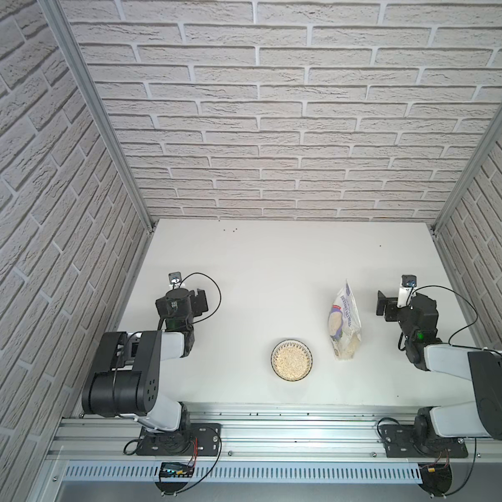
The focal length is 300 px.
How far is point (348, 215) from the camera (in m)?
1.228
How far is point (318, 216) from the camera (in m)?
1.231
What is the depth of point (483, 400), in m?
0.471
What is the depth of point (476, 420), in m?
0.510
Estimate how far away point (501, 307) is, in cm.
91.3
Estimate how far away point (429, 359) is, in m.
0.657
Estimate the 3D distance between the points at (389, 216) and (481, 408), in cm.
85.6
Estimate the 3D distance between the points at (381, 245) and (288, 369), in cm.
61.2
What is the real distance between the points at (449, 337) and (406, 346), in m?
0.097
